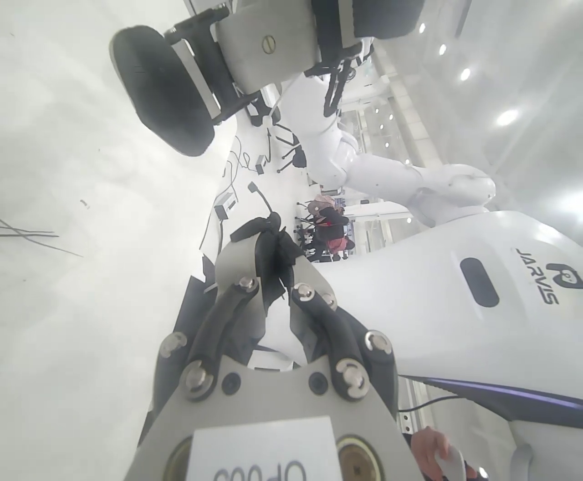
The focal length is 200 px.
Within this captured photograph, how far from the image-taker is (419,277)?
326mm

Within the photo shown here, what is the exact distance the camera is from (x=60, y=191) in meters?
0.232

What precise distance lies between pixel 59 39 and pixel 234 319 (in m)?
0.399

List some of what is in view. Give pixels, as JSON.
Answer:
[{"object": "zip tie", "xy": [261, 196]}]

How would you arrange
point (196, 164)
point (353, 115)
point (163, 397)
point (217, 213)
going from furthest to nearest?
point (353, 115) → point (217, 213) → point (196, 164) → point (163, 397)

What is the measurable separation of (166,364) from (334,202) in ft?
14.658

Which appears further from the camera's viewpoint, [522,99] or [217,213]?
[522,99]

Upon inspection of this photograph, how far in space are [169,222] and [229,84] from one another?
0.998 ft

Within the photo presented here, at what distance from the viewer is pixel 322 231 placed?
4084 mm

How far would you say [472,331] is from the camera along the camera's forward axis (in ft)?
0.871

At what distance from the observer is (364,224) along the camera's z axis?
17.340 feet

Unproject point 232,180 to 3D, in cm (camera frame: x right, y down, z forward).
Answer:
(-46.8, -57.5, 198.1)

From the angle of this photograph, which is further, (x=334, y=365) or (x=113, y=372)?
(x=113, y=372)

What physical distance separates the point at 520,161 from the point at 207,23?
5617 millimetres

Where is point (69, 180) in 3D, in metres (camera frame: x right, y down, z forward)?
(-0.250, -0.070, 0.241)

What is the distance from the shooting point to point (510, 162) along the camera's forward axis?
3.711 meters

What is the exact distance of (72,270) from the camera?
0.237 meters

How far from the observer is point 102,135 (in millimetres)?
278
